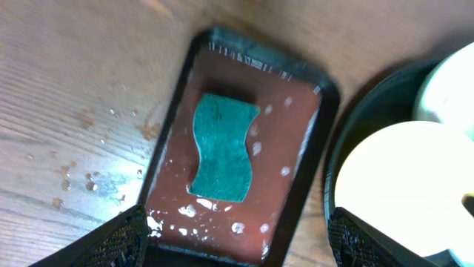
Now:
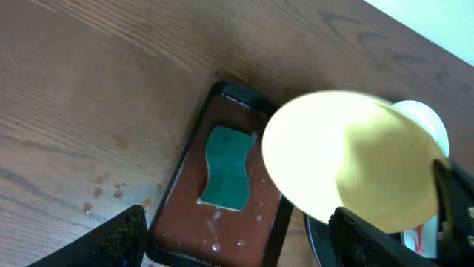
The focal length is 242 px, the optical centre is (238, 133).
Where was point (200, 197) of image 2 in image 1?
[190, 186]
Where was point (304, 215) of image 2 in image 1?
[322, 196]
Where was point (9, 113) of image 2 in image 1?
out of view
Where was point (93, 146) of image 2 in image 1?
[49, 129]
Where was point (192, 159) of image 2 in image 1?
[177, 138]
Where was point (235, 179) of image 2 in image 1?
[233, 164]
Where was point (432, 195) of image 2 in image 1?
out of view
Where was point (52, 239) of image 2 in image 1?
[24, 238]
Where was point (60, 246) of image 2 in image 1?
[38, 246]
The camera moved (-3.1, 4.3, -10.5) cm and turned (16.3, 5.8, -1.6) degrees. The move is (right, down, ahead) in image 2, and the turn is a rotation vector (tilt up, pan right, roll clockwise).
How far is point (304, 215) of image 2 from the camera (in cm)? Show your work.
Match in image 1: (322, 196)
Lens distortion: small
With the camera's turn undone = (322, 196) rotated by (-16.3, -5.8, 1.6) degrees = (301, 277)
Parallax in y = 277 - 215 = 62 px
Pixels from centre = 277 - 133 = 144 px
Depth = (focal length · move down - pixels from centre · move ahead) / parallax = (242 · 4.3 - 144 · (-10.5)) / 62 = (1040.6 - (-1512)) / 62 = 2552.6 / 62 = 41.2 cm
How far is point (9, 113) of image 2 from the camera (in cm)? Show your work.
Match in image 1: out of view, so can't triangulate
Estimated depth ≈ 31.9 cm
